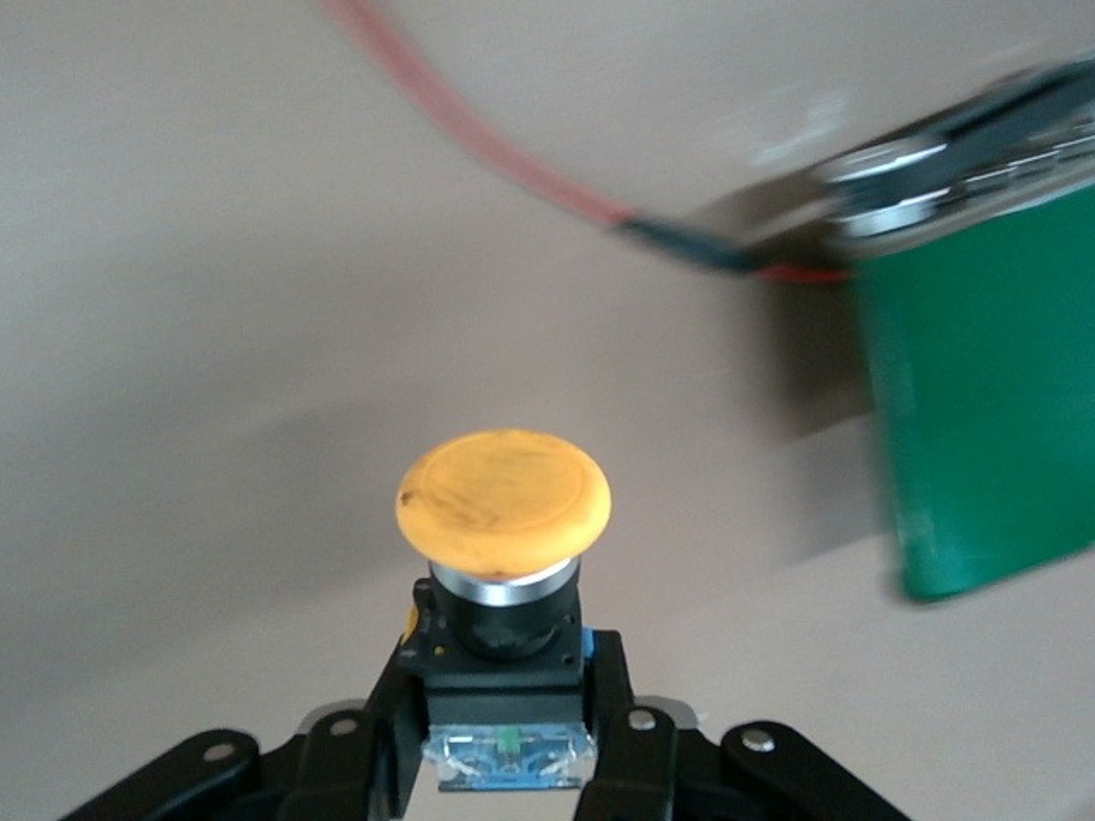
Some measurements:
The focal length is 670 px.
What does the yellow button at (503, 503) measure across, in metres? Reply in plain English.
To grasp the yellow button at (503, 503), the gripper must open about 0.038 m.
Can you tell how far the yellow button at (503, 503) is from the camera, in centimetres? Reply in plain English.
In this image, the depth of the yellow button at (503, 503) is roughly 11.5 cm.
